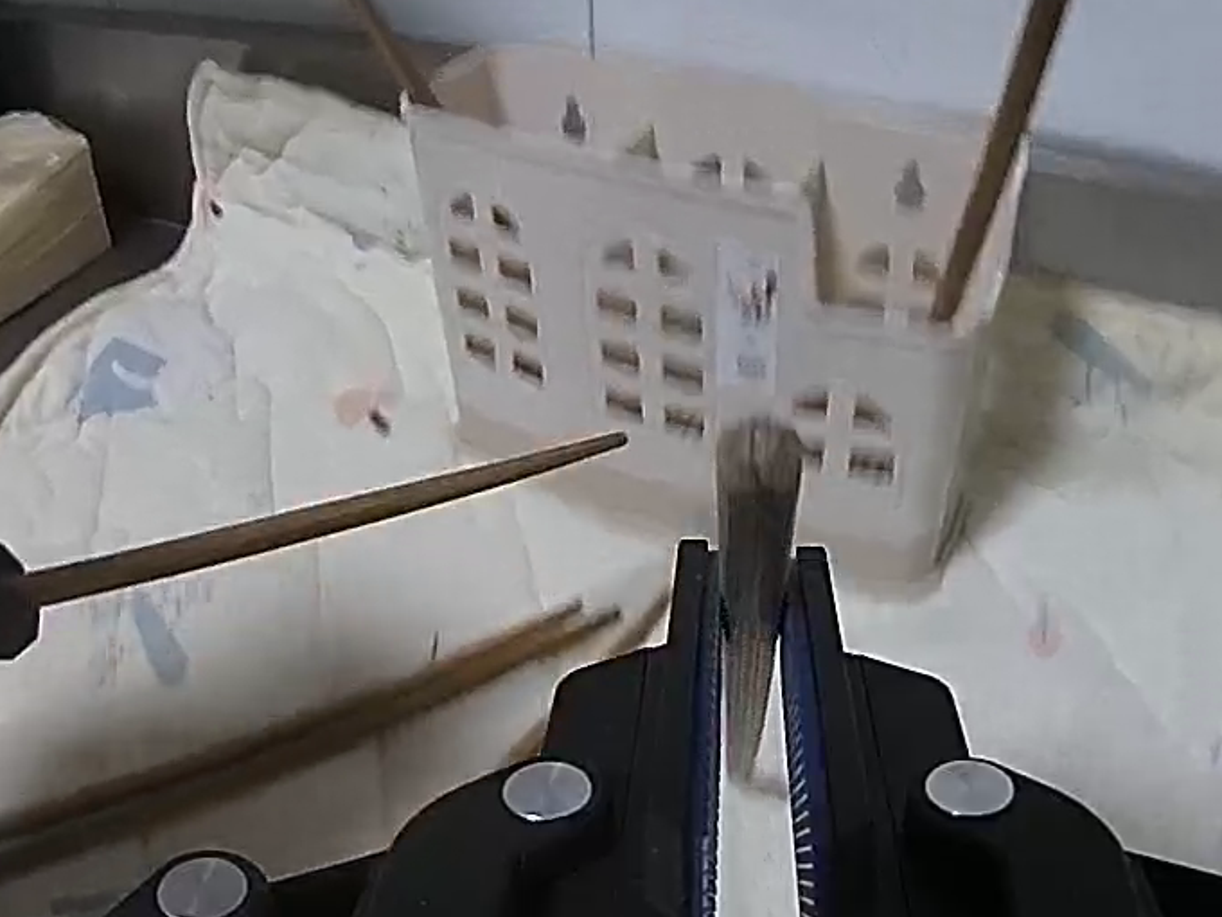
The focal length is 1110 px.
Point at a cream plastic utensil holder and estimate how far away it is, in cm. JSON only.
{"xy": [664, 250], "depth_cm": 32.0}
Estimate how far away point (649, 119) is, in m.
0.38
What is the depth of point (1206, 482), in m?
0.39
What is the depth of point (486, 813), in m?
0.07
